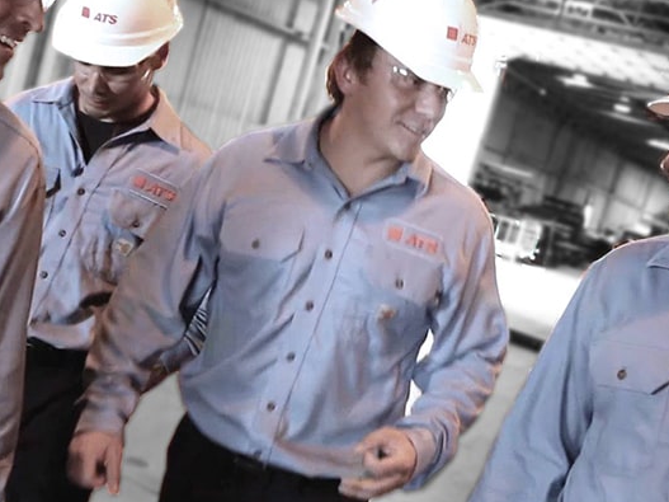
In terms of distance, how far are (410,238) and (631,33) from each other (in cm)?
1653

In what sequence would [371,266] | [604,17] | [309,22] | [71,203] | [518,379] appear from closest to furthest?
[371,266]
[71,203]
[518,379]
[309,22]
[604,17]

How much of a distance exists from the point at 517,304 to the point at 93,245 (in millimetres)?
11837

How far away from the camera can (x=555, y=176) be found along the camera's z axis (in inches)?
1206

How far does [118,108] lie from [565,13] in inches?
594

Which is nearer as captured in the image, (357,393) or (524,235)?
(357,393)

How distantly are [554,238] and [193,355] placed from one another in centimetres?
2004

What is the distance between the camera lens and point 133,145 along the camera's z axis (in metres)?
3.12

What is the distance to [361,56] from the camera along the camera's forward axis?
8.23ft

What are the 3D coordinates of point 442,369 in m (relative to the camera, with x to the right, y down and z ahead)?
(0.26, 0.29, 2.48)

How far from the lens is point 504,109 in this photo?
81.0ft

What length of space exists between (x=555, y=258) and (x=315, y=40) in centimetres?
1060

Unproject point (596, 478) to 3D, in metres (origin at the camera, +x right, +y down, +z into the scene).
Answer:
(0.54, 0.47, 2.11)

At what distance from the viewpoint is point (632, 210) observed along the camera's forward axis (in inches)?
1614

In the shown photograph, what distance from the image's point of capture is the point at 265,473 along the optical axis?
7.69ft

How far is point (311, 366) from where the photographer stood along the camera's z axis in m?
2.34

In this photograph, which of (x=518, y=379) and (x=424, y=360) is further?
(x=518, y=379)

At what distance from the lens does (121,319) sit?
96.4 inches

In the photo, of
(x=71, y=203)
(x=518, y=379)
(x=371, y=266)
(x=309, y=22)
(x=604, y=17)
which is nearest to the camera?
(x=371, y=266)

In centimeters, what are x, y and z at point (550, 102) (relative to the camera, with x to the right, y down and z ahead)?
(587, -407, 2757)

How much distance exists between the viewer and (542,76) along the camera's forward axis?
23997 mm

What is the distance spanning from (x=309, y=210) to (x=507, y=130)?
2330 centimetres
